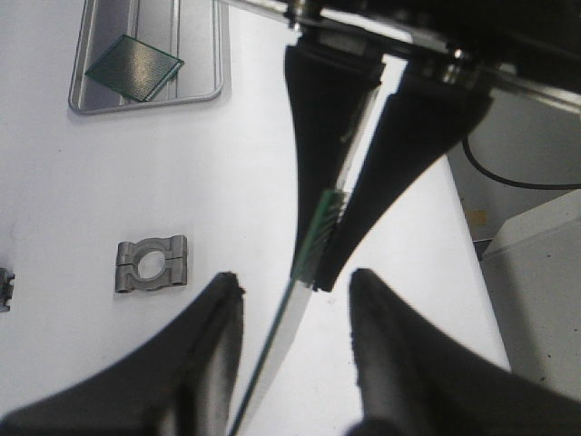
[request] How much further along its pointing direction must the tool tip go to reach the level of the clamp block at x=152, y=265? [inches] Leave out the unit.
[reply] 8.3
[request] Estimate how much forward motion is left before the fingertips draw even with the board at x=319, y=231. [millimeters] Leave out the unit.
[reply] 22
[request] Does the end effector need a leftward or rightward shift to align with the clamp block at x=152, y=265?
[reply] left
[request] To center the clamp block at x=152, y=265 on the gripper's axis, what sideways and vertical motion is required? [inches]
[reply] left: 4.1 and down: 3.8
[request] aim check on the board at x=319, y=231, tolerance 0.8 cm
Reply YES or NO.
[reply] NO
